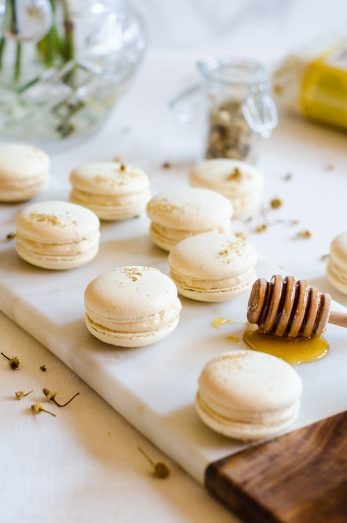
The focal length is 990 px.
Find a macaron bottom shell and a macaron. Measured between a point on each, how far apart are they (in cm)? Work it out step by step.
Macaron bottom shell: pixel (248, 425), depth ≈ 42.4 cm
Macaron: pixel (248, 395), depth ≈ 42.2 cm
Gap in the image plane ≈ 1.3 cm
Depth gap = 42.4 - 42.2 = 0.2 cm
Straight-line distance = √(gap in the image plane² + depth gap²) = √(1.3² + 0.2²) = 1.3 cm
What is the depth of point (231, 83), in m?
0.673
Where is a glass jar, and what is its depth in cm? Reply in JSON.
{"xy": [231, 108], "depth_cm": 67.6}
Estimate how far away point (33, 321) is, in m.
0.506
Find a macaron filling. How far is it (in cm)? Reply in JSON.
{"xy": [136, 322], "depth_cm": 47.0}
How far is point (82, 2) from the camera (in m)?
0.662
